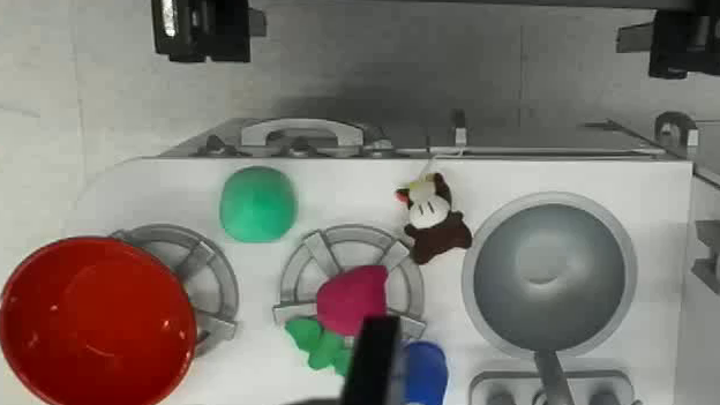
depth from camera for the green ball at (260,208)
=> 70.5 centimetres from the camera.
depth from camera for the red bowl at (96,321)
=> 74.8 centimetres from the camera.
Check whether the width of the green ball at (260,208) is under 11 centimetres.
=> yes
